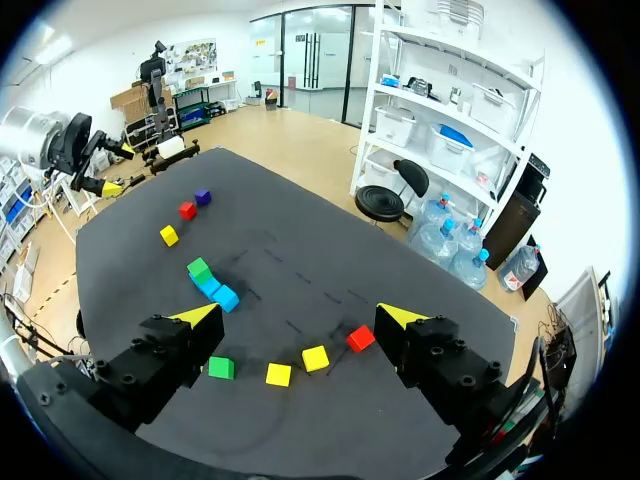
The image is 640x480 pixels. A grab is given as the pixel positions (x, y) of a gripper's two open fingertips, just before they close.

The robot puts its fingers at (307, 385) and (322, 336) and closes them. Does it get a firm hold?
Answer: Yes

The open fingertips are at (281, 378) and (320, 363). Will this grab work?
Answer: No

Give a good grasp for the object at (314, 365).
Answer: [[297, 365], [330, 355]]

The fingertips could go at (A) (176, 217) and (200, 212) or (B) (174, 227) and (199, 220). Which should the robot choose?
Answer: A

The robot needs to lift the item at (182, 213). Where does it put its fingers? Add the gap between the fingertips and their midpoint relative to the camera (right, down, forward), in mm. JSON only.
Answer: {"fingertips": [[178, 223], [195, 204]], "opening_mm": 74, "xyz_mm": [-302, -50, 477]}

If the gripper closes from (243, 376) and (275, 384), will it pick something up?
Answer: No

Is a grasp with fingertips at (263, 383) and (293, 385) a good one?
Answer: Yes

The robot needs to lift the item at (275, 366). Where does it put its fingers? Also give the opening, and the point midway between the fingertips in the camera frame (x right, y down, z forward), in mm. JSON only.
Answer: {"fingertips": [[261, 373], [297, 378]], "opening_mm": 52, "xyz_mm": [-38, 207, 253]}

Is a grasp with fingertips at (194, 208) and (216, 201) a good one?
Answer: No

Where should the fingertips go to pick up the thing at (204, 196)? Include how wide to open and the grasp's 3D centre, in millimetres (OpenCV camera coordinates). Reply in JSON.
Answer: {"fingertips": [[193, 203], [214, 195]], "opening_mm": 63, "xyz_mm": [-274, -90, 517]}

